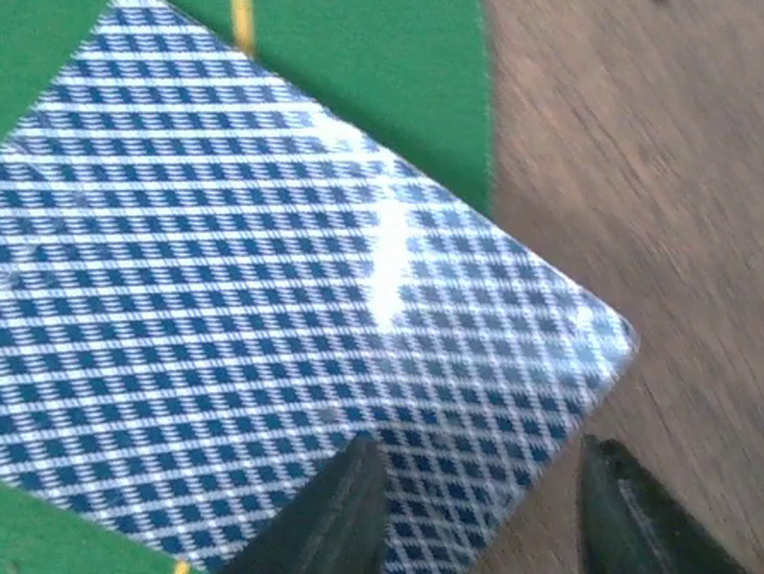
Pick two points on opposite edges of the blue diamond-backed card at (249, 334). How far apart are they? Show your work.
Actual size ≈ 6.1 cm
Opposite edges: (116, 530), (379, 145)
Apparent size = √((379 - 116)² + (530 - 145)²) = 466 px
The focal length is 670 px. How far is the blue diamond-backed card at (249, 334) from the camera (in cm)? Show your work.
Distance from the camera = focal length × actual size / apparent size = 670 × 6.1 / 466 = 8.8 cm
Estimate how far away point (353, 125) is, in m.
0.101
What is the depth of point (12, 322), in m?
0.083
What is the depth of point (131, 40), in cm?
9.0
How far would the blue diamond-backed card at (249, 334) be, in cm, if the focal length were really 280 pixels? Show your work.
Distance from the camera = focal length × actual size / apparent size = 280 × 6.1 / 466 = 3.7 cm
